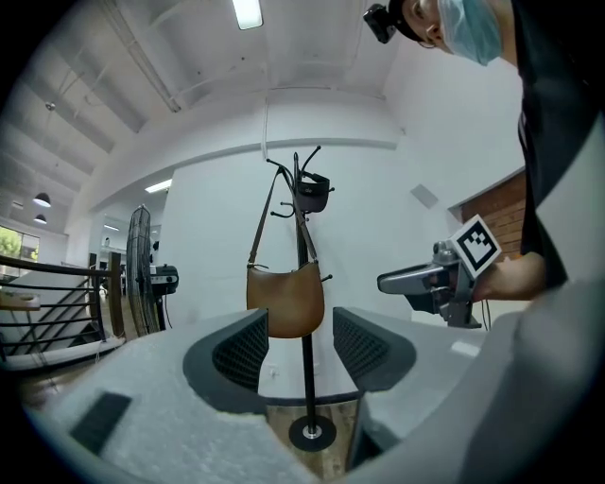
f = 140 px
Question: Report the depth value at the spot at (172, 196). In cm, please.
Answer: 110.2

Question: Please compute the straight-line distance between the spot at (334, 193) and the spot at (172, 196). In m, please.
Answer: 1.545

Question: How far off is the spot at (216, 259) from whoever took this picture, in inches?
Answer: 37.9

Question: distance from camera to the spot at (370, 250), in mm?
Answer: 960

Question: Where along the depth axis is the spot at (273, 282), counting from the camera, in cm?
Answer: 44.8

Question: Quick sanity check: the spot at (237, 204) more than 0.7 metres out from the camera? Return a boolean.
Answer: true

